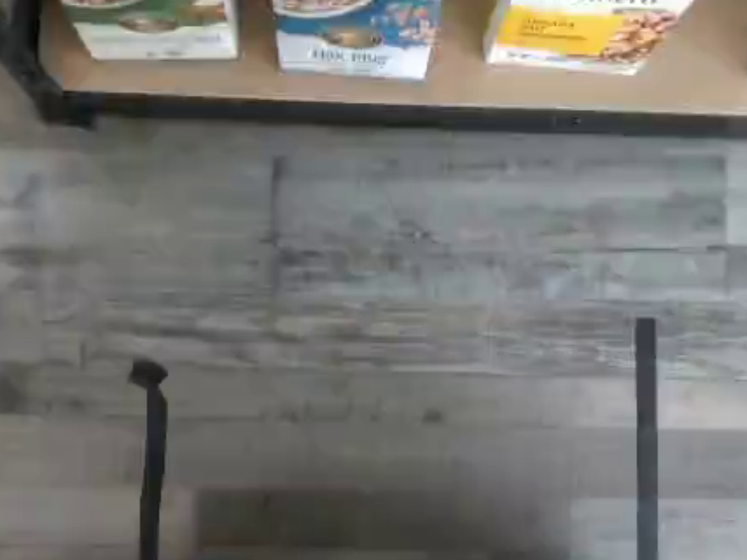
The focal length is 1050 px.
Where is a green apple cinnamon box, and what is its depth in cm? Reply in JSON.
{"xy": [123, 25], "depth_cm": 91.6}
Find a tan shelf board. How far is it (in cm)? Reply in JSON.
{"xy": [697, 74], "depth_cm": 98.8}
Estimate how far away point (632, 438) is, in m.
1.005
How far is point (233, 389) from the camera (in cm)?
100.3
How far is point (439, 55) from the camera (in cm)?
98.9
